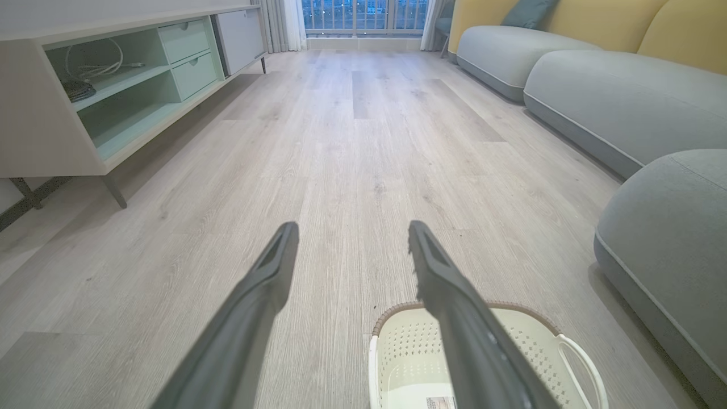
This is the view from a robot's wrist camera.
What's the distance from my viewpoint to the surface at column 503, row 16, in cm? 255.2 centimetres
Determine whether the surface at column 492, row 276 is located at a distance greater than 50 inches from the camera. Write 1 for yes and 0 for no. 0
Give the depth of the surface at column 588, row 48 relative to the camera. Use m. 1.594 metres
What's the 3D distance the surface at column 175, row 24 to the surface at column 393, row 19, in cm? 326.0 centimetres
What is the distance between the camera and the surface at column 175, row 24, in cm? 115.2 centimetres
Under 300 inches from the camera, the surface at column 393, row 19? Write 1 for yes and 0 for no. 1
